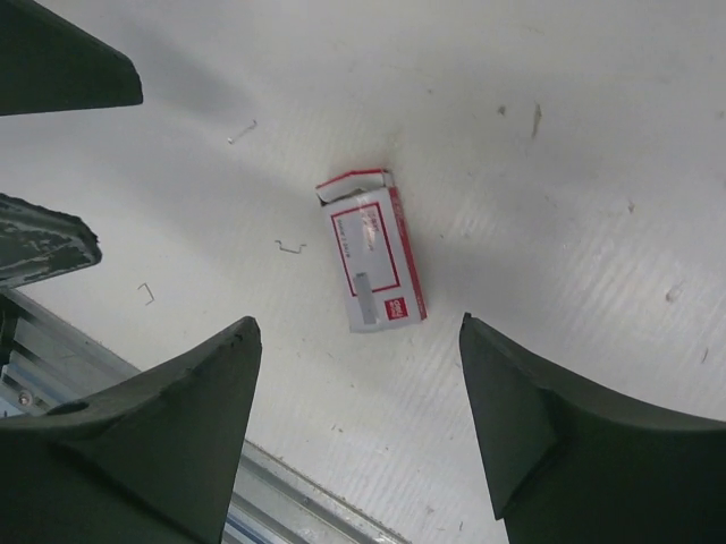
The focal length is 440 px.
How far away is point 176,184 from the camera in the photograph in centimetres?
26.8

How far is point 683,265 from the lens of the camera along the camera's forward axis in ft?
0.624

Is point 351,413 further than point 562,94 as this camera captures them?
Yes

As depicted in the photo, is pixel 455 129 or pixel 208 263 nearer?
pixel 455 129

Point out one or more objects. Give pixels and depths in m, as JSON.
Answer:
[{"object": "box", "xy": [372, 252], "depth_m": 0.220}]

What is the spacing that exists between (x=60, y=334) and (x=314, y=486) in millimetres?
217

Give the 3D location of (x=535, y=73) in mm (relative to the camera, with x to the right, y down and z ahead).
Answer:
(77, -91, 198)

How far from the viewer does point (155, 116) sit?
266 mm

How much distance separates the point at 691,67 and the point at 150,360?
333mm

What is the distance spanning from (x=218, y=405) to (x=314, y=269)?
0.473 feet

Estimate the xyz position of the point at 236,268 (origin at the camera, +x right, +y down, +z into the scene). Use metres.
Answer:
(-0.076, -0.004, 0.262)

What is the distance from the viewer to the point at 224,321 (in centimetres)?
27.1

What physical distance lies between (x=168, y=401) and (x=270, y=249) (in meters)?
0.178

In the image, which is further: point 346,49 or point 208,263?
point 208,263

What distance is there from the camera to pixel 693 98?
181 mm

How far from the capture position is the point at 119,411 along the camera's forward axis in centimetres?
7.0

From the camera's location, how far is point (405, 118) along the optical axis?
21.9 centimetres

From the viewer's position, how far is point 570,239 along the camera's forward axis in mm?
203
